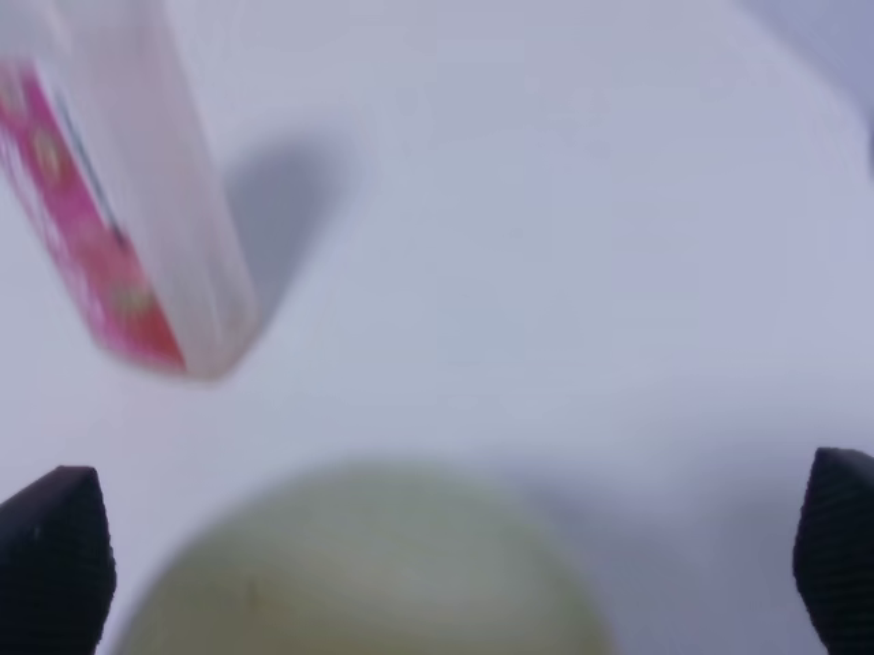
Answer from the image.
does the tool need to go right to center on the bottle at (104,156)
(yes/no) no
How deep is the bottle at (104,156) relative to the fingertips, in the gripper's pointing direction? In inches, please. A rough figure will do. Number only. 5
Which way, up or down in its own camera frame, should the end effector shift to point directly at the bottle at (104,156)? up
